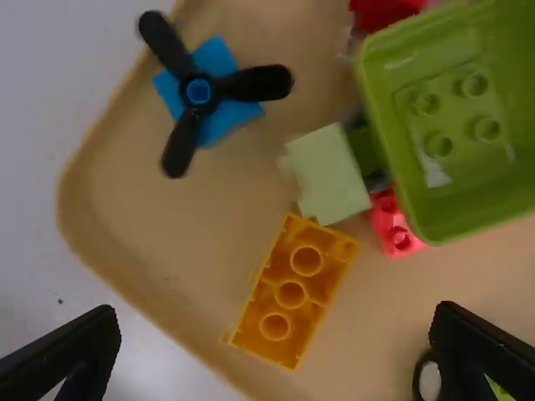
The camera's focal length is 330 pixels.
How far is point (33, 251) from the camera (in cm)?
17.3
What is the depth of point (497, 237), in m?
0.147
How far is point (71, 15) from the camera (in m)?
0.149
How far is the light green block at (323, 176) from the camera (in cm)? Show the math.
Physical size ~ 3.4 cm
Opposite edges: (306, 134), (341, 220)
Size in pixels = sqrt((341 - 306)**2 + (220 - 134)**2) = 93 px
Distance from the camera = focal length * physical size / size in pixels = 330 * 3.4 / 93 = 12.1 cm
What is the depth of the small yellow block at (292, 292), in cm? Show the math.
Physical size ~ 3.1 cm
Opposite edges: (258, 276), (325, 307)
Size in pixels = sqrt((325 - 258)**2 + (307 - 276)**2) = 74 px
Distance from the camera = focal length * physical size / size in pixels = 330 * 3.1 / 74 = 13.8 cm
